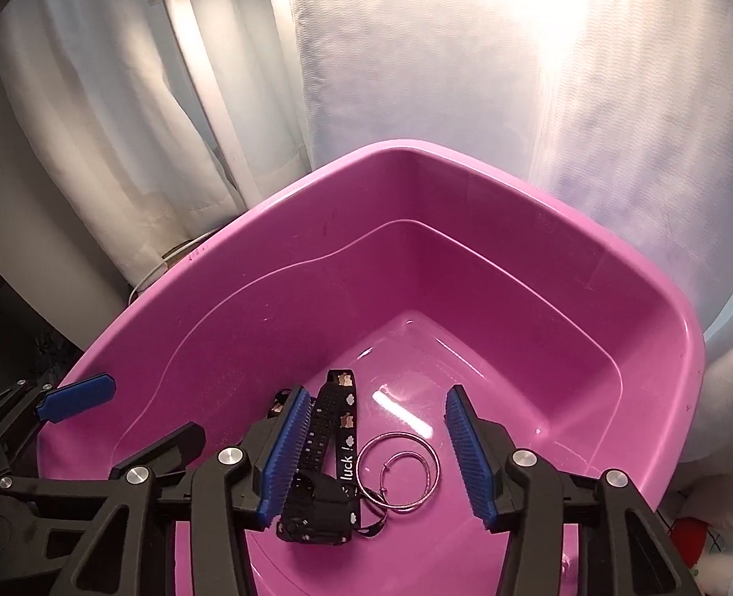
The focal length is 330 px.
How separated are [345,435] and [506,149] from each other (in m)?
0.285

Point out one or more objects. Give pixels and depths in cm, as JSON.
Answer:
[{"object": "pink tub", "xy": [480, 170], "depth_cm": 18.5}, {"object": "black patterned strap", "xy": [342, 409], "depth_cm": 27.8}, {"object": "black watch", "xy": [318, 509], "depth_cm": 19.5}]

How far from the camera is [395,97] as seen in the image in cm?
22.9

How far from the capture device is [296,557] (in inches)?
8.53

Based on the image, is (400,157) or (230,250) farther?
(400,157)

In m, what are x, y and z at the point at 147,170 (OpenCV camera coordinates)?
(-0.337, -0.202, 0.392)

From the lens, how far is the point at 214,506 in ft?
0.179

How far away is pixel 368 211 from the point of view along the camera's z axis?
9.51 inches

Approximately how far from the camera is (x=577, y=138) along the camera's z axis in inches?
5.49

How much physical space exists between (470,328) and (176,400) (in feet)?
0.848

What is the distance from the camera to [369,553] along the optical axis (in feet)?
0.704

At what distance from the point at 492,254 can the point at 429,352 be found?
137mm

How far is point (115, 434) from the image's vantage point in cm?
17.5

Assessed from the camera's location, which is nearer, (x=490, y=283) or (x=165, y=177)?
(x=490, y=283)

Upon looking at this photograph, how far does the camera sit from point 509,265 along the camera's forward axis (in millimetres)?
209

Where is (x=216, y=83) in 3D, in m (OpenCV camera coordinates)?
(-0.183, -0.263, 0.302)

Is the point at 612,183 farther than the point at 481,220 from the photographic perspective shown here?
No

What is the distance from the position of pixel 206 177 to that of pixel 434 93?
0.337 meters
